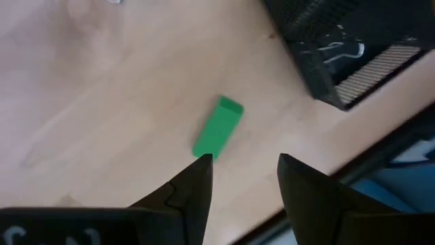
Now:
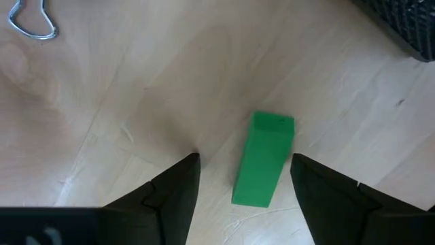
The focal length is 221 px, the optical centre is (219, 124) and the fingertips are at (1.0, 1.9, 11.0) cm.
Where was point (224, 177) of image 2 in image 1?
[187, 137]
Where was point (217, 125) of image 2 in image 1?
[193, 101]
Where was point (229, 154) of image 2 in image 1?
[195, 122]
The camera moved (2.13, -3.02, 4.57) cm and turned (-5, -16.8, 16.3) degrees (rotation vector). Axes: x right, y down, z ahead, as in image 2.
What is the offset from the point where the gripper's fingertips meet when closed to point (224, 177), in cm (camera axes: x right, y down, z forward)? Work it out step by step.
In image 1: (187, 137)
Lens distortion: small
Corrected for the turn = (187, 137) rotated by (5, 16.8, -16.3) degrees = (254, 117)
Disparity in y = 117 - 177 = -60 px
Pixels from centre = 117 - 124 = -7 px
Depth = (focal length * move down - pixels from centre * move ahead) / disparity = (221 * (-3.02) - (-7) * 4.57) / (-60) = (-667.42 - (-31.99)) / (-60) = -635.43 / (-60) = 10.6 cm
Right of the camera = (x - centre x) * depth / focal length = (224 - 219) * 10.6 / 221 = 0.2 cm
Down from the camera = (y - centre y) * depth / focal length = (177 - 124) * 10.6 / 221 = 2.5 cm
Offset = (right, down, depth) - fingertips = (0.2, 2.5, 10.6) - (1.0, 1.9, 11.0) = (-0.8, 0.6, -0.4) cm
Is that point where the fingertips would close? yes
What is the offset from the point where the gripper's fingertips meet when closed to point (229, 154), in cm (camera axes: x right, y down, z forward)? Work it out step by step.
In image 1: (195, 122)
Lens distortion: small
Corrected for the turn = (195, 122) rotated by (5, 16.8, -16.3) degrees = (257, 100)
Disparity in y = 100 - 154 = -54 px
Pixels from centre = 100 - 124 = -24 px
Depth = (focal length * move down - pixels from centre * move ahead) / disparity = (221 * (-3.02) - (-24) * 4.57) / (-54) = (-667.42 - (-109.68)) / (-54) = -557.74 / (-54) = 10.3 cm
Right of the camera = (x - centre x) * depth / focal length = (229 - 219) * 10.3 / 221 = 0.5 cm
Down from the camera = (y - centre y) * depth / focal length = (154 - 124) * 10.3 / 221 = 1.4 cm
Offset = (right, down, depth) - fingertips = (0.5, 1.4, 10.3) - (1.0, 1.9, 11.0) = (-0.5, -0.5, -0.7) cm
Is that point where the fingertips would close? yes
